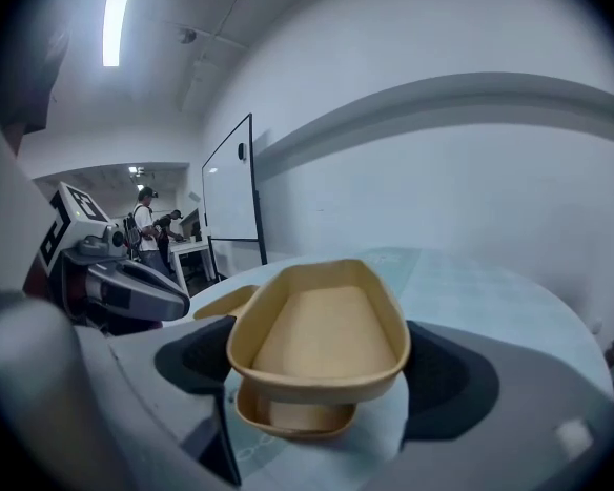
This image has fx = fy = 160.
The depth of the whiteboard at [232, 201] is 1207 mm.
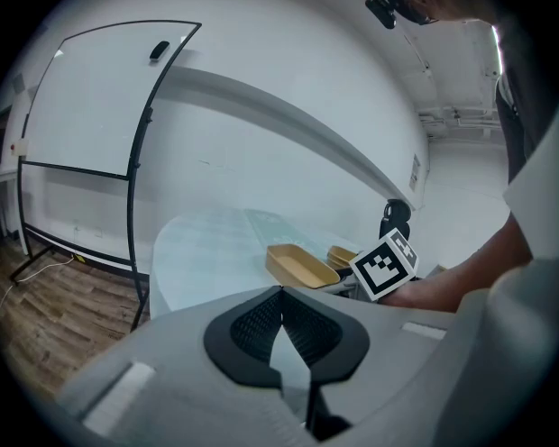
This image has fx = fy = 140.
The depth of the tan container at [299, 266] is 362 mm.
